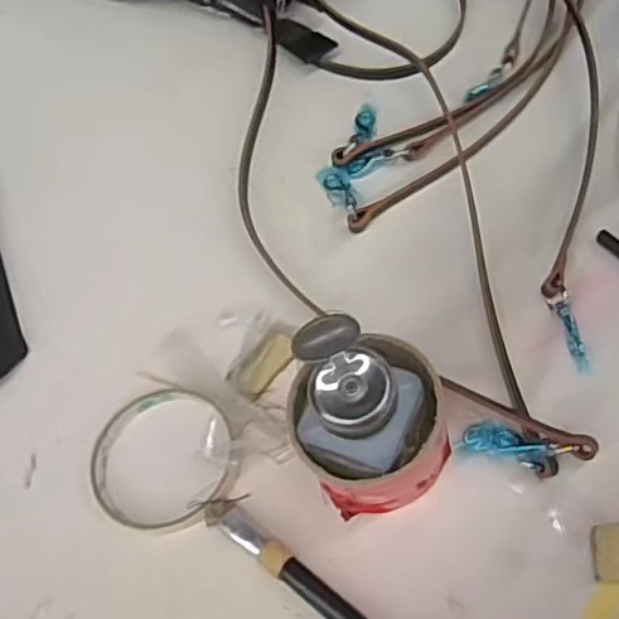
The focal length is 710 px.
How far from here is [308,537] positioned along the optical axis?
417mm

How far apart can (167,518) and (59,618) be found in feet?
0.235

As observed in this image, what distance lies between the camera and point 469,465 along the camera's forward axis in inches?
16.19

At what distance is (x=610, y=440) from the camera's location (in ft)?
1.281

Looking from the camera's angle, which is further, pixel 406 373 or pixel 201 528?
pixel 201 528

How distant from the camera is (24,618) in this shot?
16.93 inches

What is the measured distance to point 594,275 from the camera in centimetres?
42.6

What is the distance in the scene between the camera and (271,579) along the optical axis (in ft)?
1.327

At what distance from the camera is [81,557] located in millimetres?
437

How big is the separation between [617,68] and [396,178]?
0.638 feet

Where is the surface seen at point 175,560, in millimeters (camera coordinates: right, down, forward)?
(-67, 136, 419)

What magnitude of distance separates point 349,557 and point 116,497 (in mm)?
139

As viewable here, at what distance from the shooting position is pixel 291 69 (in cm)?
56.1

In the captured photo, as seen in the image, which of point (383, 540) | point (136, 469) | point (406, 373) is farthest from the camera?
point (136, 469)

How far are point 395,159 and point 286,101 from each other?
0.335 ft

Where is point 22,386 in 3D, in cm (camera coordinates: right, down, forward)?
(-17.2, 4.7, 49.7)

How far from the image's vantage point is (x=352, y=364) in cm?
34.4

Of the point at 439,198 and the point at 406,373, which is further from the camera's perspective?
the point at 439,198

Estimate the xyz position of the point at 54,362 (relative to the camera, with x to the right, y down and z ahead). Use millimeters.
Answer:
(-155, 33, 502)

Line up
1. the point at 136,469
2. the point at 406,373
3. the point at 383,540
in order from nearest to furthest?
1. the point at 406,373
2. the point at 383,540
3. the point at 136,469

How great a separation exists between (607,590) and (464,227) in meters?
0.230

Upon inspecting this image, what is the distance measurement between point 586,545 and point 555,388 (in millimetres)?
90
